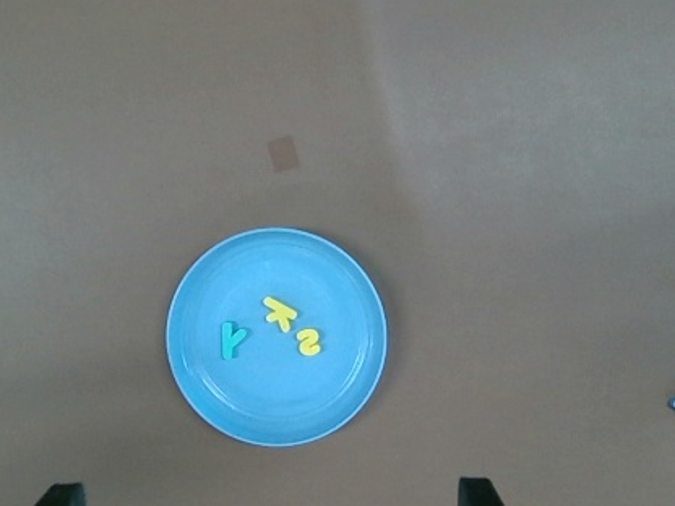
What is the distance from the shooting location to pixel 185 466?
23.18 inches

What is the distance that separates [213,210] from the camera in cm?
58.0

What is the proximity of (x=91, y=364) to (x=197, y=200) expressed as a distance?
0.185 m

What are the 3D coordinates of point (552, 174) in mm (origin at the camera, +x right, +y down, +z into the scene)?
(197, -72, 584)

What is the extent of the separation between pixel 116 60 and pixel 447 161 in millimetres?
320

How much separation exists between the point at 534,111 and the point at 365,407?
0.315 meters

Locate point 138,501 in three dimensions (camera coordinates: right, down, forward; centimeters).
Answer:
(-19.0, 23.7, 58.9)

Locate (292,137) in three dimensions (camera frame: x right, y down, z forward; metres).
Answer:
(-0.041, -0.107, 0.579)

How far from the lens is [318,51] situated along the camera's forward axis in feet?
1.891

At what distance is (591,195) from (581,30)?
0.151 meters

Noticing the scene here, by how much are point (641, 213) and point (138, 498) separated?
54.2 centimetres

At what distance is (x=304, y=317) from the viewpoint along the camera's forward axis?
0.579 meters

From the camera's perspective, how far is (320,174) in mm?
581

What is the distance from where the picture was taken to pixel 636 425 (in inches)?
23.37

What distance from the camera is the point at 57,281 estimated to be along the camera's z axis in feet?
1.905

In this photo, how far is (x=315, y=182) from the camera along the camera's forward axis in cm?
58.1

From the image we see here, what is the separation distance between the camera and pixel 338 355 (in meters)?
0.580

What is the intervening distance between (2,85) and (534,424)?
1.934ft
